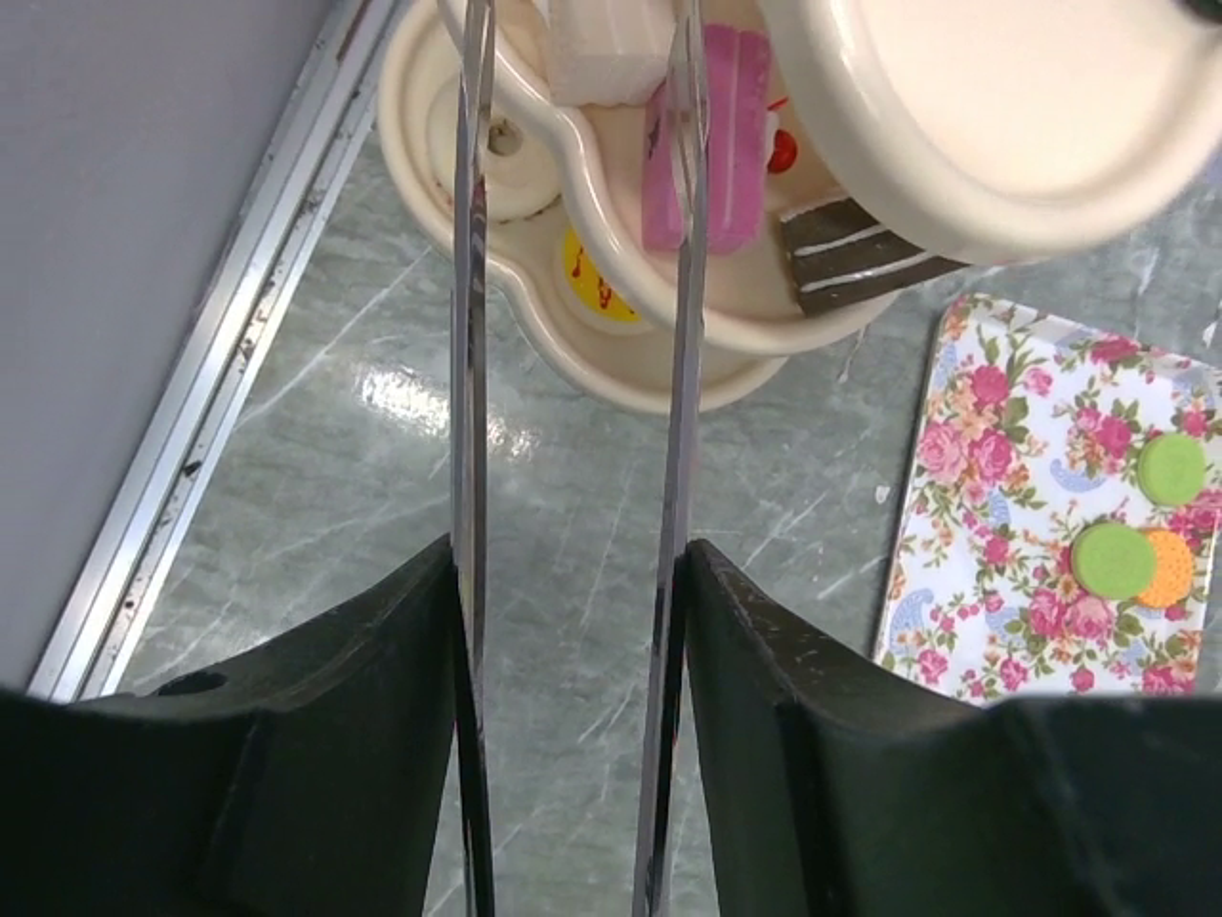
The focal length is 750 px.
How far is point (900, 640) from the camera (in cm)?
41.7
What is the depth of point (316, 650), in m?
0.088
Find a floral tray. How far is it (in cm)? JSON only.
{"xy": [1045, 405], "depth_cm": 43.8}
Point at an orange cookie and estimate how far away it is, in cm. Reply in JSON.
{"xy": [1173, 554], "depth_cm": 44.3}
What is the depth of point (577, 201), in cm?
23.8
